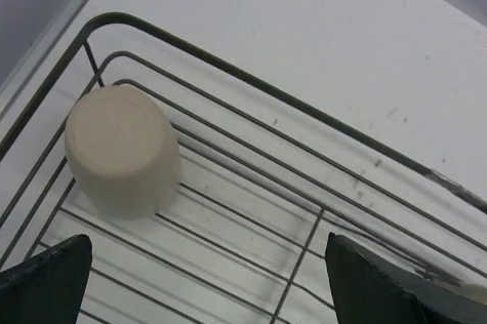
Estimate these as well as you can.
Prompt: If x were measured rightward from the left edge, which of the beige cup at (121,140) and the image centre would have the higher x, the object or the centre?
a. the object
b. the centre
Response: b

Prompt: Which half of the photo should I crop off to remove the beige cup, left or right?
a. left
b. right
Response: a

